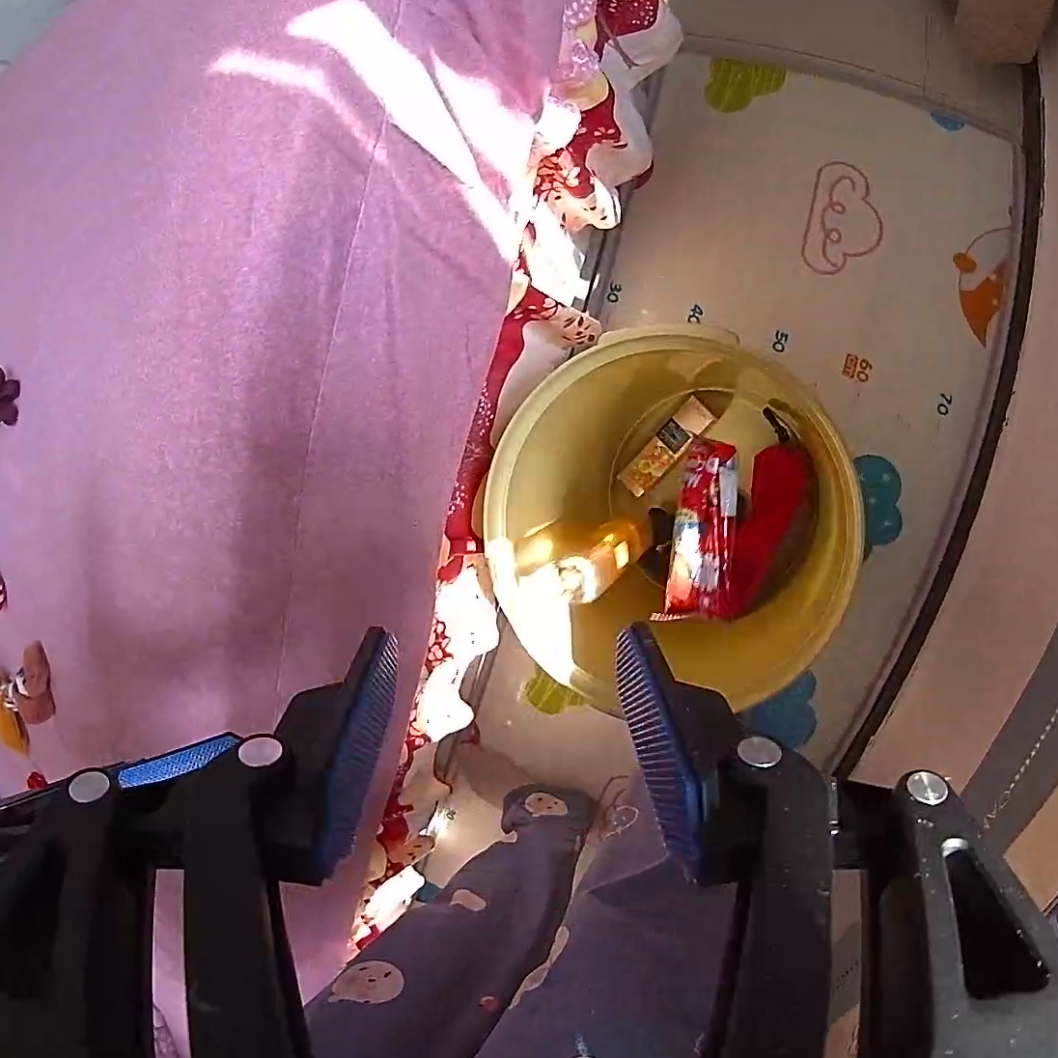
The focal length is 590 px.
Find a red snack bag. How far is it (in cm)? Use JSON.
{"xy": [706, 507], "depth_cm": 54.5}
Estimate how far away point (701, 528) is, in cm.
54.7
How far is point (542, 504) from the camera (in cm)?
53.1
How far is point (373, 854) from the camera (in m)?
0.579
